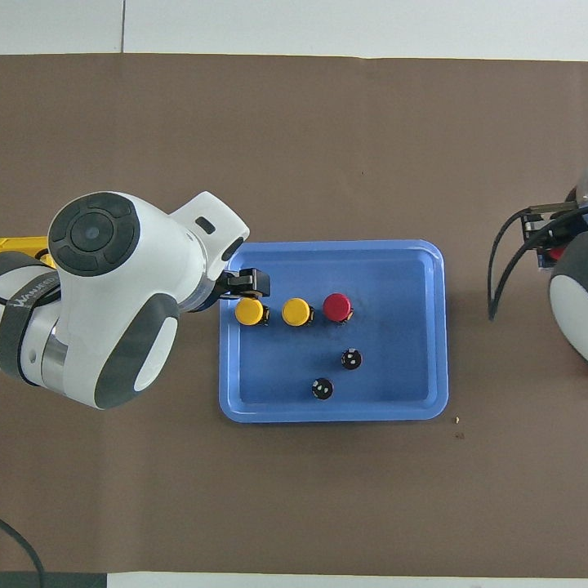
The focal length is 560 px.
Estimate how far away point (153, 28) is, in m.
0.908
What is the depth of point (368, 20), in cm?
91.6
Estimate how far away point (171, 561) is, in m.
0.815
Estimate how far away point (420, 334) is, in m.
0.849
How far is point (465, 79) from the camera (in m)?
0.890
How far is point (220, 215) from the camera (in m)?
0.575
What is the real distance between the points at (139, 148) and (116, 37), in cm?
19.5
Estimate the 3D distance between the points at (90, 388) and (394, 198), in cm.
55.7
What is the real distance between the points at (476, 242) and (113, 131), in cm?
59.7
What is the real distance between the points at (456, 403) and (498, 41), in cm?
58.4
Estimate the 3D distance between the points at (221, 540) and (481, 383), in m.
0.447
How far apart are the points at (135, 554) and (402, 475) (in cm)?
40.5
